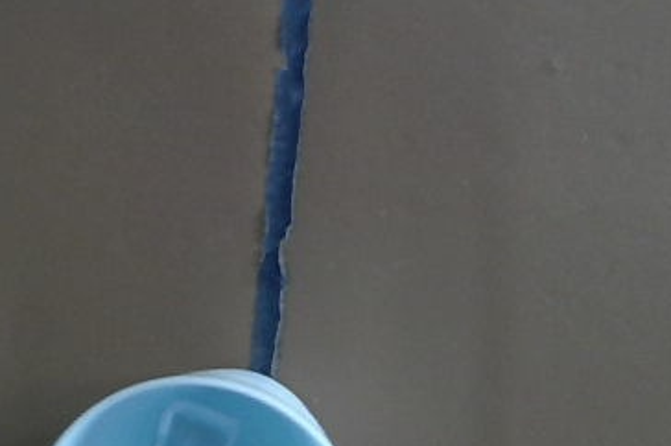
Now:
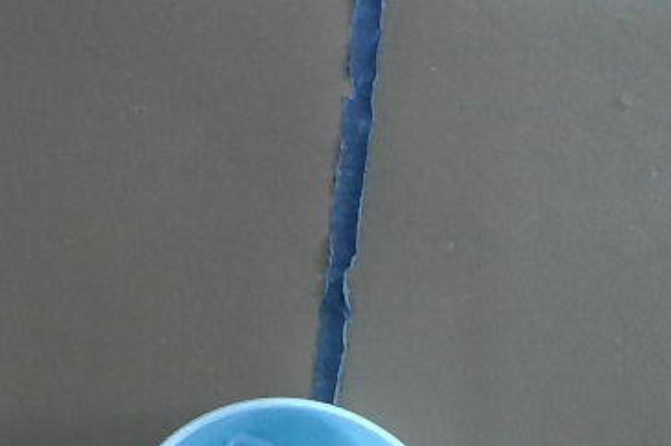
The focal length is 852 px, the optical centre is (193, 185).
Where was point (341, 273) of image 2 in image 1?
[277, 243]
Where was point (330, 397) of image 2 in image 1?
[268, 363]
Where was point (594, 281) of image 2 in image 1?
[524, 244]
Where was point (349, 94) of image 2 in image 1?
[282, 65]
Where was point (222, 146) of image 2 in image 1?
[157, 121]
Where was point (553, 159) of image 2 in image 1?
[484, 125]
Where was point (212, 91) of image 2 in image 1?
[147, 66]
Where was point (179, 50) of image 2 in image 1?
[114, 27]
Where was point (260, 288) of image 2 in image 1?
[198, 260]
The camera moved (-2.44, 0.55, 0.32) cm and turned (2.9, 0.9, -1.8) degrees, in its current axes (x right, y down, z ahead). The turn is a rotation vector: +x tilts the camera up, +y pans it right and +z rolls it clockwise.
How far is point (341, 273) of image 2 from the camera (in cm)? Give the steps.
Match in image 1: (277, 243)
Lens distortion: small
With the camera's turn undone = (277, 243) rotated by (-2.9, -0.9, 1.8) degrees = (261, 289)
Disparity in x = 261 - 341 = -80 px
Pixels from centre = 261 - 193 = 68 px
Depth = (focal length * move right - pixels from centre * move ahead) / disparity = (852 * (-2.44) - 68 * 0.32) / (-80) = (-2078.88 - 21.76) / (-80) = -2100.64 / (-80) = 26.3 cm
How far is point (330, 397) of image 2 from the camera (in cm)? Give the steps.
Match in image 1: (268, 363)
Lens distortion: small
With the camera's turn undone = (268, 363) rotated by (-2.9, -0.9, 1.8) degrees = (249, 410)
Disparity in x = 249 - 330 = -81 px
Pixels from centre = 249 - 193 = 56 px
Depth = (focal length * move right - pixels from centre * move ahead) / disparity = (852 * (-2.44) - 56 * 0.32) / (-81) = (-2078.88 - 17.92) / (-81) = -2096.8 / (-81) = 25.9 cm
